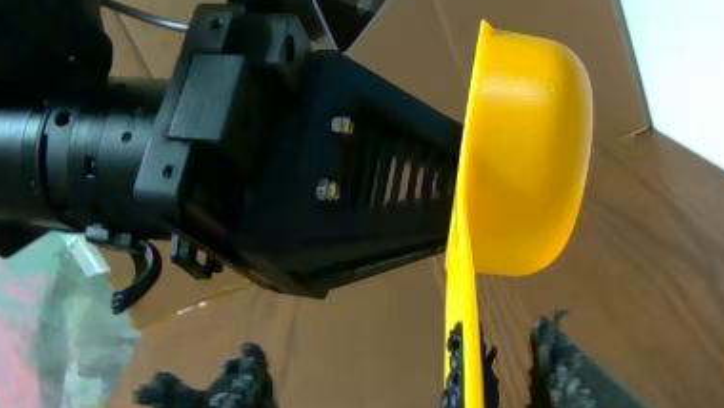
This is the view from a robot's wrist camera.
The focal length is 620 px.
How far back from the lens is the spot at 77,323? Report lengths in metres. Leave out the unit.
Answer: 0.975
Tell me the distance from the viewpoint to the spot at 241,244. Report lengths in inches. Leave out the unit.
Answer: 6.9
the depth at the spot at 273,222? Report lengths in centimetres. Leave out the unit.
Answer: 17.2
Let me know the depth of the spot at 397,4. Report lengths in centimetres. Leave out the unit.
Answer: 78.7
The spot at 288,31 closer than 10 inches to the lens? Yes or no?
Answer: yes
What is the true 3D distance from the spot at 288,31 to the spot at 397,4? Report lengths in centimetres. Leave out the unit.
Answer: 65.4
